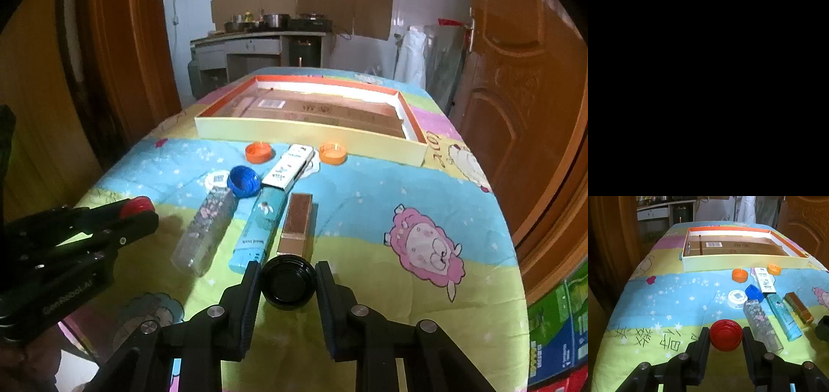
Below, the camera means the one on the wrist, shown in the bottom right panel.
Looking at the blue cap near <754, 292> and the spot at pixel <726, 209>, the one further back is the spot at pixel <726, 209>.
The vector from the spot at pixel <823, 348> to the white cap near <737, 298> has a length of 14.8 cm.
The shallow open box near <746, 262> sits 25.4 cm from the camera.
